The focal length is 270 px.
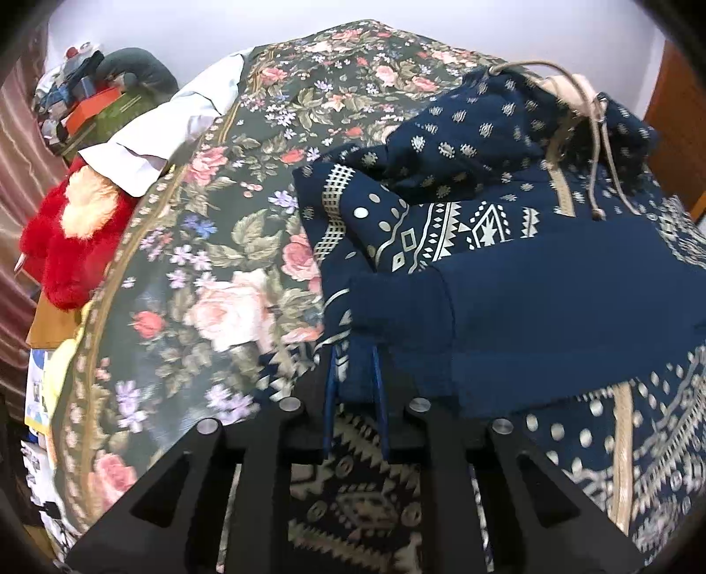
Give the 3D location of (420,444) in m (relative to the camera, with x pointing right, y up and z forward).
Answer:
(0.018, -0.043, 0.062)

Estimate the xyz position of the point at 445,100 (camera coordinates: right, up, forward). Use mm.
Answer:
(75, 150, 175)

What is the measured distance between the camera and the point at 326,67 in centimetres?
33.2

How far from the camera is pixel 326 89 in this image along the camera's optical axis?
1.065 ft

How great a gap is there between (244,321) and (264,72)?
43.0cm

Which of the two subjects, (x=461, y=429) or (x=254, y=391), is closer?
(x=461, y=429)

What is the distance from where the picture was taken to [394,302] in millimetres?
130

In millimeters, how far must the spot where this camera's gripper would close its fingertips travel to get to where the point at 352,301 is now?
27

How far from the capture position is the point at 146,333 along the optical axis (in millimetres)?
125

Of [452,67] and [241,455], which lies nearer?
[241,455]

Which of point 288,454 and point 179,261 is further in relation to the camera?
point 179,261

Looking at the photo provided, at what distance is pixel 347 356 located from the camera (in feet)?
0.406

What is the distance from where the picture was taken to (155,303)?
0.449ft

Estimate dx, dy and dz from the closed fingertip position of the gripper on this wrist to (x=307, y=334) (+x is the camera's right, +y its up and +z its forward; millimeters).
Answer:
(-29, 3, 36)

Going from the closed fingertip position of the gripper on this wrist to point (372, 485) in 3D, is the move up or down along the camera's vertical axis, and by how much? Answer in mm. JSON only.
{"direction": "down", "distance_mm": 77}

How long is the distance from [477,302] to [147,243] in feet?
0.742

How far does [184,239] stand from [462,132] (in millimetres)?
213

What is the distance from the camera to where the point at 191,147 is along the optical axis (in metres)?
0.275

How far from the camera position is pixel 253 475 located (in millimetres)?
48

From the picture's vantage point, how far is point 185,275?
0.155 meters

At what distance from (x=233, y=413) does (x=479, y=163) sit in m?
0.224

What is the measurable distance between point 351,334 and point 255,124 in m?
0.303

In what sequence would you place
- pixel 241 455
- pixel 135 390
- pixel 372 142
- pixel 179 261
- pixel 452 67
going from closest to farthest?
pixel 241 455 → pixel 135 390 → pixel 179 261 → pixel 372 142 → pixel 452 67

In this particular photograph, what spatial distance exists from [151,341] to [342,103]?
1.018ft

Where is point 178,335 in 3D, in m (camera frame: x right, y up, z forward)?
(-0.102, -0.030, 0.133)

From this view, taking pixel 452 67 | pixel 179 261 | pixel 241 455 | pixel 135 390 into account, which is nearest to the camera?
pixel 241 455

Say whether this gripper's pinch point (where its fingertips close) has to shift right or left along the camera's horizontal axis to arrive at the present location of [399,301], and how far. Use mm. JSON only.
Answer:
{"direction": "right", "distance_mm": 23}
